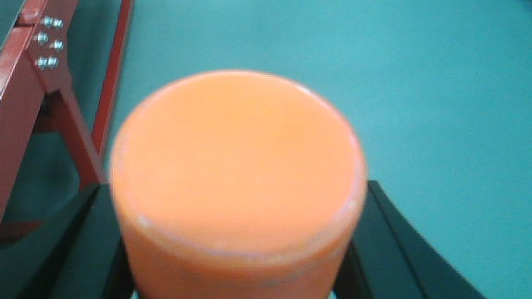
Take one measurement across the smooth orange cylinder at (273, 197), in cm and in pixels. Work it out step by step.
Actual span ≈ 4.6 cm
Edge pixels: (112, 197), (365, 197)
Span in the image = 365 - 112 = 253 px
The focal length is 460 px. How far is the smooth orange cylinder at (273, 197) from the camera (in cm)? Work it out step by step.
Distance from the camera = focal length * actual span / span in the image = 460 * 4.6 / 253 = 8.4 cm
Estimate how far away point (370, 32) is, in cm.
183.8
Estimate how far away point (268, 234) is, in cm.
7.8
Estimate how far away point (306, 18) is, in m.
1.922
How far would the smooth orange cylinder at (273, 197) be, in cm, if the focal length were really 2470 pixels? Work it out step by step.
Distance from the camera = focal length * actual span / span in the image = 2470 * 4.6 / 253 = 44.9 cm
